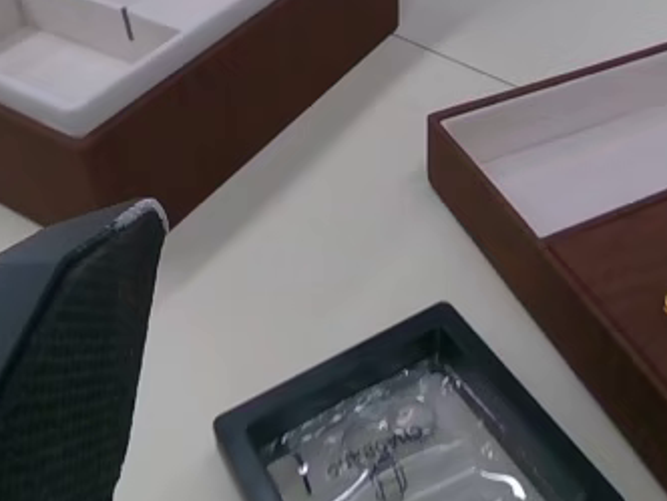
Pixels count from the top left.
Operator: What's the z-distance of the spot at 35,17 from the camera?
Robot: 33.9 centimetres
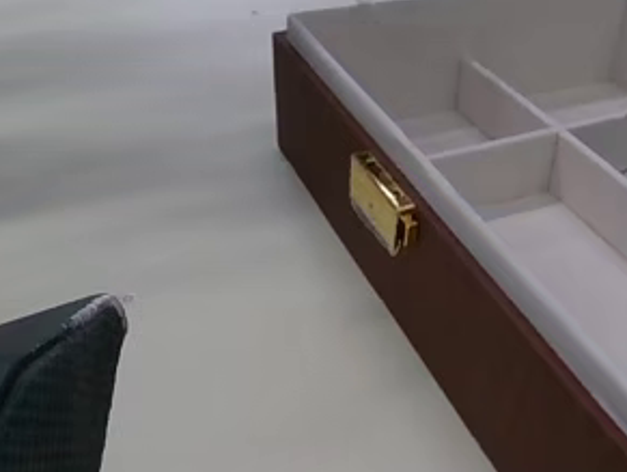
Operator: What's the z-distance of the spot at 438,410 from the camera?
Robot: 23.4 centimetres
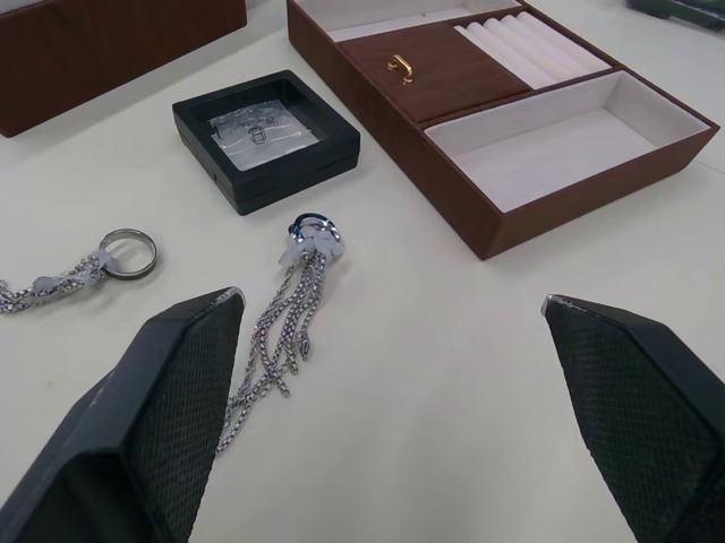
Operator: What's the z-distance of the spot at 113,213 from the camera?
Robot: 19.6 centimetres
